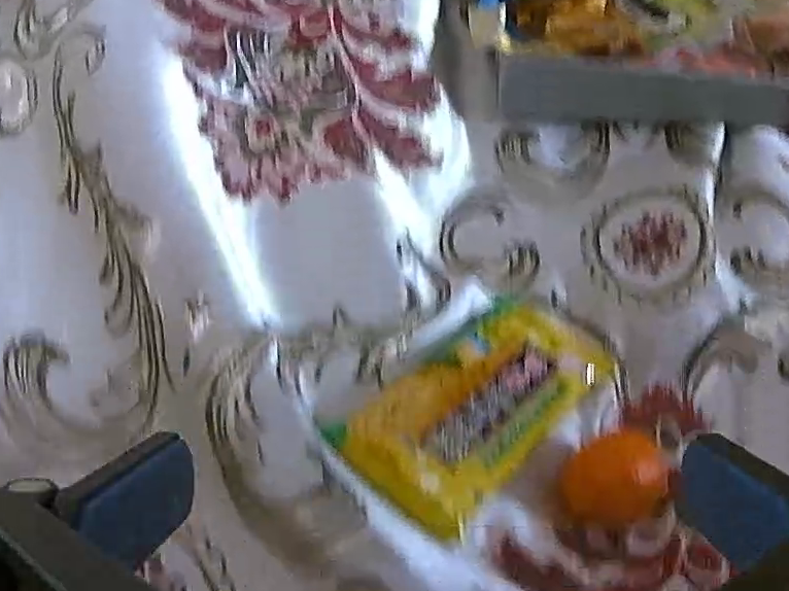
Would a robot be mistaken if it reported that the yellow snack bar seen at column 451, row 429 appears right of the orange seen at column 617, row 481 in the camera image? Yes.
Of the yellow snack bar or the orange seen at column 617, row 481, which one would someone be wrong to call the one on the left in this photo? The orange.
